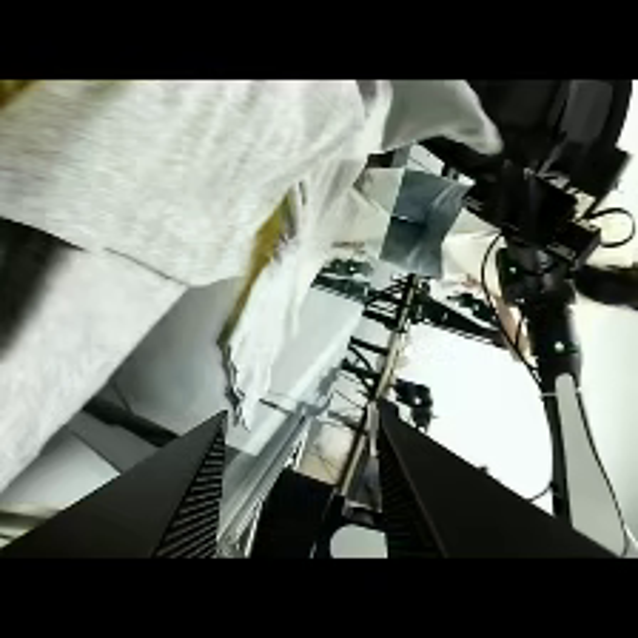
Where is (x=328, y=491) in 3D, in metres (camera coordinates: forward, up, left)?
(0.819, -0.193, -0.038)

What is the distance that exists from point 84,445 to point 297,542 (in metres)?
0.494

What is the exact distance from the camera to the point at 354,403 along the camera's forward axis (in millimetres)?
2971

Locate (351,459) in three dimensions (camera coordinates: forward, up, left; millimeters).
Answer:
(2925, -557, -233)

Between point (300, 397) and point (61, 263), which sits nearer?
point (61, 263)

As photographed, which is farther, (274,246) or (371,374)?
(371,374)

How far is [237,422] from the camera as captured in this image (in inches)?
26.21

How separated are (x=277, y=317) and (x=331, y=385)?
0.585 metres

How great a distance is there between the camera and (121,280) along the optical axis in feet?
1.099

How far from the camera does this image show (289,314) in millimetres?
716

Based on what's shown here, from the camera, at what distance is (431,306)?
9.189 feet

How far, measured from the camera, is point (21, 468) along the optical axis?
0.984 ft

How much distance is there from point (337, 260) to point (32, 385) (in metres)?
0.596

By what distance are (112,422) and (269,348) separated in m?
0.316

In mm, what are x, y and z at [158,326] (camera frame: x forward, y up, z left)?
(399, 2, 81)

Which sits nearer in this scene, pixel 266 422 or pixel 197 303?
pixel 197 303

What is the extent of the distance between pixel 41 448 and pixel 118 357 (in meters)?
0.067

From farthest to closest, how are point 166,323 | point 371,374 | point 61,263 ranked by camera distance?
point 371,374, point 166,323, point 61,263

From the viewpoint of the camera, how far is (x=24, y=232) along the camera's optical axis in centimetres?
24.9

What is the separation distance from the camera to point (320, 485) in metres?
0.829

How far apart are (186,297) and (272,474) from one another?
433 millimetres

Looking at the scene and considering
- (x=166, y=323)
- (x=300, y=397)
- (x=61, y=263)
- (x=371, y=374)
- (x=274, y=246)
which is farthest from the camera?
(x=371, y=374)

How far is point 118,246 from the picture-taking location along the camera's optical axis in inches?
12.28
